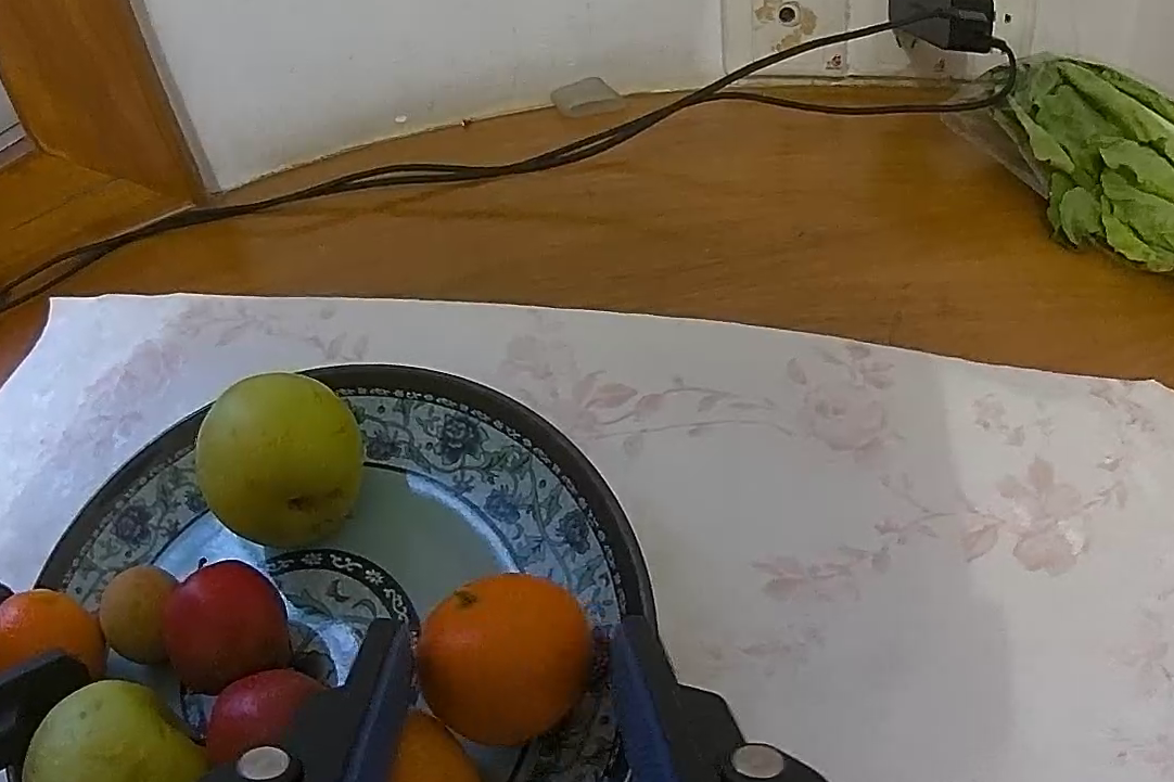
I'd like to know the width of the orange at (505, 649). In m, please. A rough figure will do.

0.03

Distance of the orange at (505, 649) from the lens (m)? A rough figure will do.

0.12

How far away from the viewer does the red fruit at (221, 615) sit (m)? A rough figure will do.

0.14

